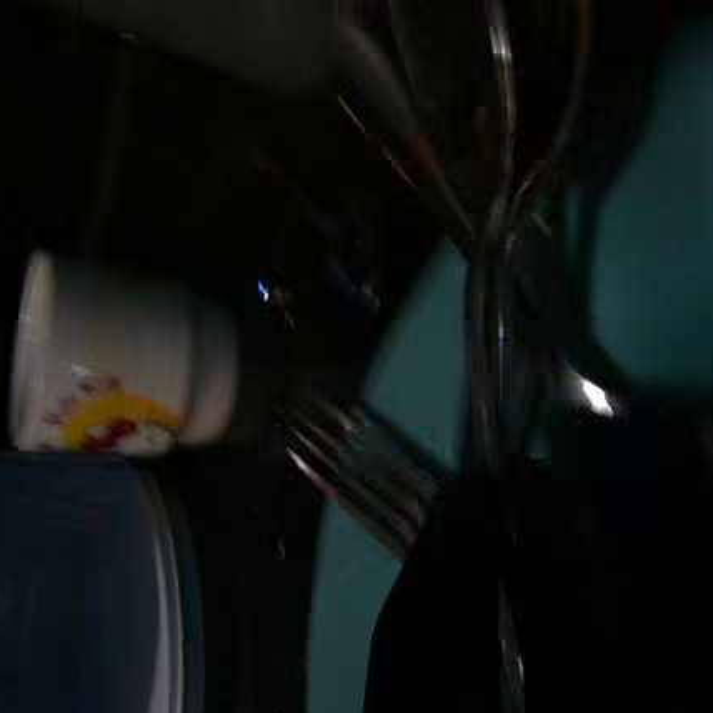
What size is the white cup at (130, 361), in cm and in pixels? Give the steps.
True size: about 10.0 cm
Edge pixels: (16, 349), (238, 373)
Size in pixels = sqrt((238 - 16)^2 + (373 - 349)^2) = 223 px
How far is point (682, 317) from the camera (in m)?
0.100
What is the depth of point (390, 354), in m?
0.170
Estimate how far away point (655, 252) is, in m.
0.102
